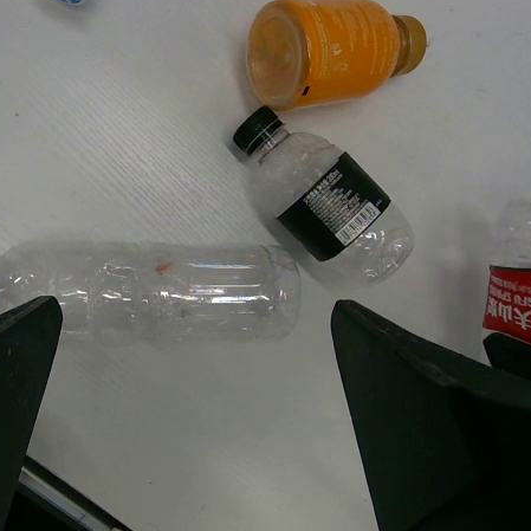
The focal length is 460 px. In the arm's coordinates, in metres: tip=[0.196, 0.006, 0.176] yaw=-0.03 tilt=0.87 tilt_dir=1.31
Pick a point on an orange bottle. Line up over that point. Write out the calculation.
Orange bottle: at (324, 50)
Where the gripper would land: (140, 270)
Offset right in the image ~ 0.093 m
Offset up in the image ~ 0.127 m
Image right, in the arm's axes = (cos(yaw), sin(yaw)) = (cos(-0.03), sin(-0.03)) = (1.000, -0.030)
Image up, in the arm's axes = (-sin(yaw), cos(yaw)) = (0.030, 1.000)
Move = offset right * image right + offset up * image up = 0.093 * (1.000, -0.030) + 0.127 * (0.030, 1.000) = (0.097, 0.124) m
New position = tip + move = (0.196, 0.006) + (0.097, 0.124) = (0.293, 0.130) m
Distance to move = sqrt(0.097**2 + 0.124**2) = 0.157 m
Already lined up (within 0.02 m)? 0.157 >= 0.02, so no
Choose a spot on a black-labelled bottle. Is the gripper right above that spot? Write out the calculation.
Black-labelled bottle: at (310, 186)
Where the gripper would land: (140, 270)
Offset right in the image ~ 0.096 m
Offset up in the image ~ 0.054 m
Image right, in the arm's axes = (cos(yaw), sin(yaw)) = (cos(-0.03), sin(-0.03)) = (1.000, -0.030)
Image up, in the arm's axes = (-sin(yaw), cos(yaw)) = (0.030, 1.000)
Move = offset right * image right + offset up * image up = 0.096 * (1.000, -0.030) + 0.054 * (0.030, 1.000) = (0.098, 0.051) m
New position = tip + move = (0.196, 0.006) + (0.098, 0.051) = (0.294, 0.057) m
Distance to move = sqrt(0.098**2 + 0.051**2) = 0.110 m
Lined up (within 0.02 m)? 0.110 >= 0.02, so no
